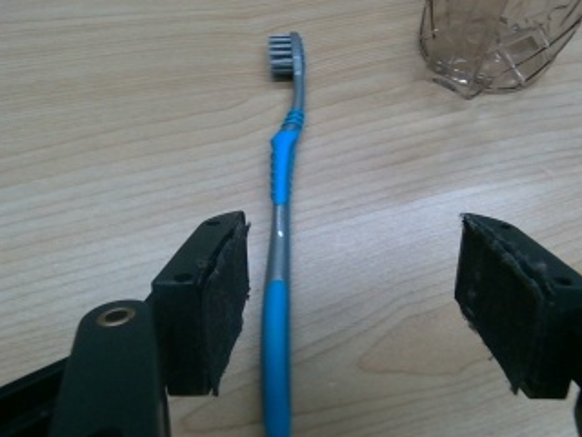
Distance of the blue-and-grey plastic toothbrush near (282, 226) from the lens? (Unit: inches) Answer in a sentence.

The depth of the blue-and-grey plastic toothbrush near (282, 226) is 5.7 inches.

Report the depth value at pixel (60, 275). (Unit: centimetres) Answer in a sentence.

Pixel (60, 275) appears at a camera distance of 14.8 centimetres.

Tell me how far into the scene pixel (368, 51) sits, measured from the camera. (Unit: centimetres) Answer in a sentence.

In this image, the depth of pixel (368, 51) is roughly 20.9 centimetres.

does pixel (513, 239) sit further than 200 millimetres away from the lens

no

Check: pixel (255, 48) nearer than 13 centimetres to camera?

no

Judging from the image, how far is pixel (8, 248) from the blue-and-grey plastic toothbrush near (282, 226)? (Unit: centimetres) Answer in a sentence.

The direct distance between pixel (8, 248) and the blue-and-grey plastic toothbrush near (282, 226) works out to 10.3 centimetres.

